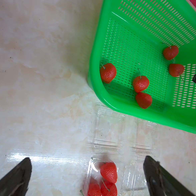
From the hand camera's perspective, the filled container seen at (89, 173) is offset from the gripper centerline by 18.0 cm down.
The along-axis distance from the fingertips to the filled container seen at (89, 173) works out to 10.0 cm.
